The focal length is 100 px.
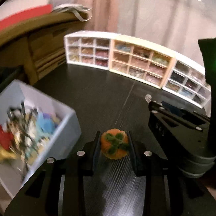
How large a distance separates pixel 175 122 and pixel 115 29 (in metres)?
0.794

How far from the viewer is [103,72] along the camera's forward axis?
0.325 meters

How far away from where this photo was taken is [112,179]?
135 millimetres

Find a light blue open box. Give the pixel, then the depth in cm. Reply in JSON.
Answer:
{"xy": [54, 143], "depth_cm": 10.3}

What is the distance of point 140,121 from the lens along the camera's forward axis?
0.689 ft

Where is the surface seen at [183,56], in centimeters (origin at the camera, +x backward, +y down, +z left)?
(-23.6, -17.2, -24.3)

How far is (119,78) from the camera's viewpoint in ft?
1.001

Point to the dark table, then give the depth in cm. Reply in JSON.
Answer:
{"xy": [97, 93], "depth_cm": 25.8}

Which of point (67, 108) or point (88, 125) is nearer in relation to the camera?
point (67, 108)

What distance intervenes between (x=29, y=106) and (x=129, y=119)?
25.7 cm

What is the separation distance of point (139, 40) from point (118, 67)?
0.120 metres

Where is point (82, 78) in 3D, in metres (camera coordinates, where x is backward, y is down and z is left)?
(-0.297, -0.092, 0.079)

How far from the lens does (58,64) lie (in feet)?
1.537

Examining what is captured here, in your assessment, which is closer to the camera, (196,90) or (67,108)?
(67,108)

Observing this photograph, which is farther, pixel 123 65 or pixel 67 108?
pixel 123 65

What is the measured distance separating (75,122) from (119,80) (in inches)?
8.06

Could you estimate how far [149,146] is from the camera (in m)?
0.175

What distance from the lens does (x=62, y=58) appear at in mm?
473

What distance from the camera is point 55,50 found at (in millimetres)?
400
